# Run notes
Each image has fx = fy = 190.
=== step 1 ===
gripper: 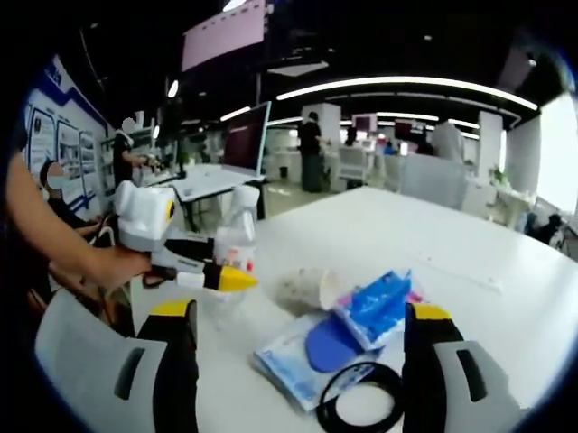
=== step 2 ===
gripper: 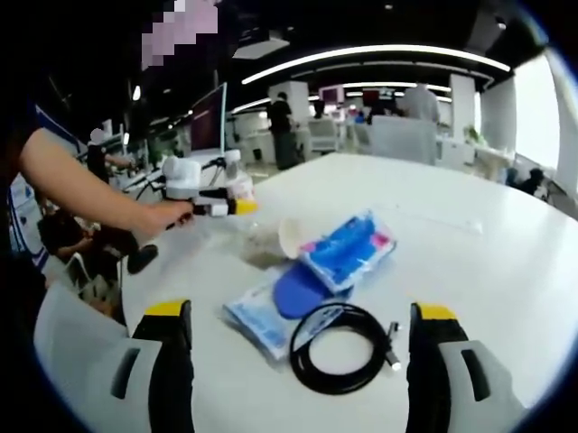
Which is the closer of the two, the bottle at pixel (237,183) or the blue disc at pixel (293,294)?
The blue disc.
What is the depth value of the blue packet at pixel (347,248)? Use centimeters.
Approx. 26.8 cm.
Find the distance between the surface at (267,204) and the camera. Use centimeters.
Approx. 53.6 cm.
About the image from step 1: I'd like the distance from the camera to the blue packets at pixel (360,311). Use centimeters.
Approx. 22.4 cm.
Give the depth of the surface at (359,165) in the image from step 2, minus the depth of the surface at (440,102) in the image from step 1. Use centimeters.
-264.7 cm.
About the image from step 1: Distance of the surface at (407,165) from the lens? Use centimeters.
Approx. 108.3 cm.
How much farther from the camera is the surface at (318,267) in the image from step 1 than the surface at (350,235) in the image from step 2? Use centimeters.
12.4 cm.
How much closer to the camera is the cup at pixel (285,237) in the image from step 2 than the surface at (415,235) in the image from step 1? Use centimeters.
22.9 cm.
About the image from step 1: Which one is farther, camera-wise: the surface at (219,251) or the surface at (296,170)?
The surface at (296,170).
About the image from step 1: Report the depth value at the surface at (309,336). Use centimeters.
Approx. 23.1 cm.
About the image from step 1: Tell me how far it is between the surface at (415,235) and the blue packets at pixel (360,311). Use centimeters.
Approx. 40.6 cm.
